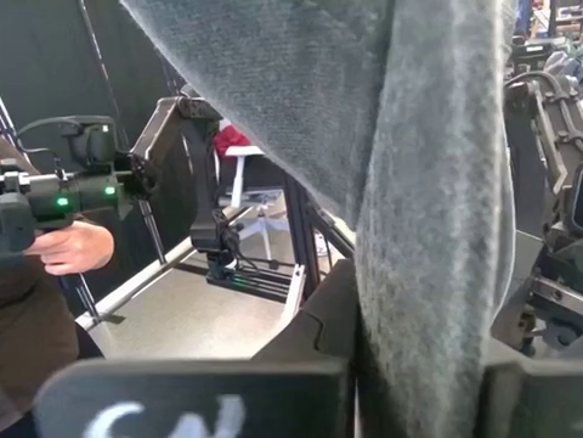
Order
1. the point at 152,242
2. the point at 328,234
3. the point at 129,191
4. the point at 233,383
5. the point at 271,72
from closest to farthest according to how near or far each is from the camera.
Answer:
the point at 233,383
the point at 271,72
the point at 129,191
the point at 328,234
the point at 152,242

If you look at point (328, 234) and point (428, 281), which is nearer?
point (428, 281)

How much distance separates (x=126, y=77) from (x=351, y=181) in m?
2.913

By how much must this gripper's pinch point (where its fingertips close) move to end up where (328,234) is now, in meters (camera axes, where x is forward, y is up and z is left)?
(0.587, -0.008, -0.048)

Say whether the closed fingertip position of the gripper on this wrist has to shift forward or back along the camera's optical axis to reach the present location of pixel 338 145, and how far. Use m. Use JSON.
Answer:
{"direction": "back", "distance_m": 0.024}

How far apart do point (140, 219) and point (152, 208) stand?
0.408 feet

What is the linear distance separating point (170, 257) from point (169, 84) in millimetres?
1255

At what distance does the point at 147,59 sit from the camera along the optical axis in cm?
273.2

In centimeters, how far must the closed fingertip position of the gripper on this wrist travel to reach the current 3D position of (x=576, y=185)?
17.5

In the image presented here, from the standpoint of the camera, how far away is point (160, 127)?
0.693 metres

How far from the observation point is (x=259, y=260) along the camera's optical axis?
38.11 inches

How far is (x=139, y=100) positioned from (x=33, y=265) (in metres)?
2.303

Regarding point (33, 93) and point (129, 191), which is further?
point (33, 93)

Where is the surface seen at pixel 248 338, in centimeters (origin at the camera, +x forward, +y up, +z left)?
(204.1, -61.2, 21.8)

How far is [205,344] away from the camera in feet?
6.761

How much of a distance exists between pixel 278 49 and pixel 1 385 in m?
0.759

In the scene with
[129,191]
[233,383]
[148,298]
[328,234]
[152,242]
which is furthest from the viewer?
[152,242]

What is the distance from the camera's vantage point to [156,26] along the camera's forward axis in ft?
0.278

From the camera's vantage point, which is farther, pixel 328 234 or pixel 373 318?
pixel 328 234

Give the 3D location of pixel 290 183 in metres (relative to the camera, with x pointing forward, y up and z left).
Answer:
(0.687, 0.062, 0.000)

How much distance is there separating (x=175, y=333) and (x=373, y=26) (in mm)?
2319

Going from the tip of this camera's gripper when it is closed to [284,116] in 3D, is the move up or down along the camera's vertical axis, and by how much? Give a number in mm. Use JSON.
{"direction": "up", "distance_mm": 41}

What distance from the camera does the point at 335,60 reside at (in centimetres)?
7.6

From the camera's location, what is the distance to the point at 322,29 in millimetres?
76

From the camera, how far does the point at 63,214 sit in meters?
0.514

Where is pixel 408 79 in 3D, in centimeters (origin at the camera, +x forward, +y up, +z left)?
(6.3, 2.3, -1.9)

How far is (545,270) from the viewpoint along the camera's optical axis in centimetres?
22.1
